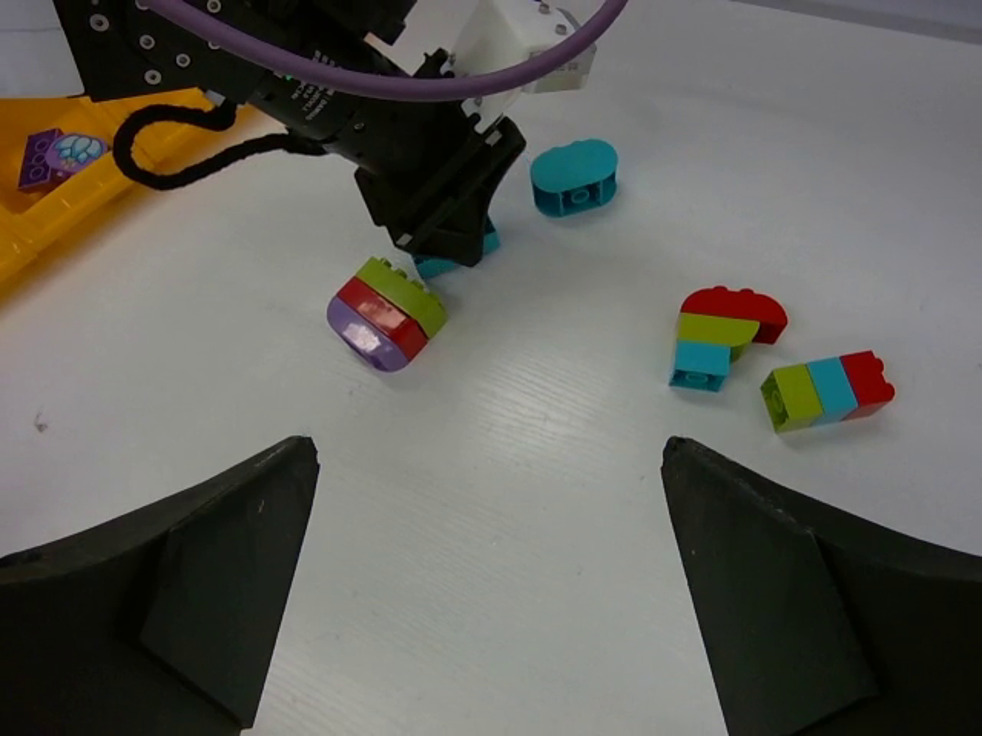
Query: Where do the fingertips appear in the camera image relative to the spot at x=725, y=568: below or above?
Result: above
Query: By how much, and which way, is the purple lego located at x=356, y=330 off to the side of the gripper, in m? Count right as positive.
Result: -0.09
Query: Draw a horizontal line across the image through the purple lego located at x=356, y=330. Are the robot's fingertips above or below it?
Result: below
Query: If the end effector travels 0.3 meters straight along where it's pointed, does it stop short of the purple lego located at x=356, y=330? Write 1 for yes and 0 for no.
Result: 0
